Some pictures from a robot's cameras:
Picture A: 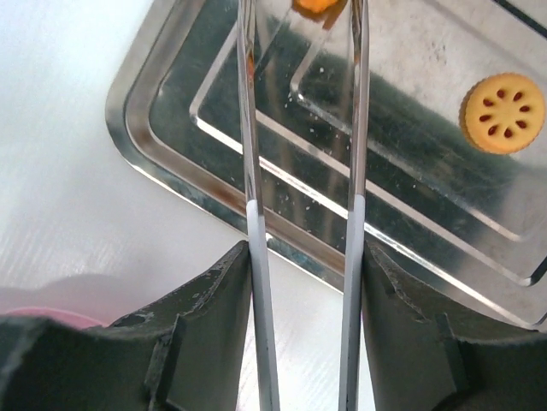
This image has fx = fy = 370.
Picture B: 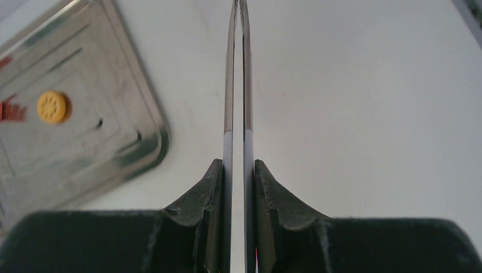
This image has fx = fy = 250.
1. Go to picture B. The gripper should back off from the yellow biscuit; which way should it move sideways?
right
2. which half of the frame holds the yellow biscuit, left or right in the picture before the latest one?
right
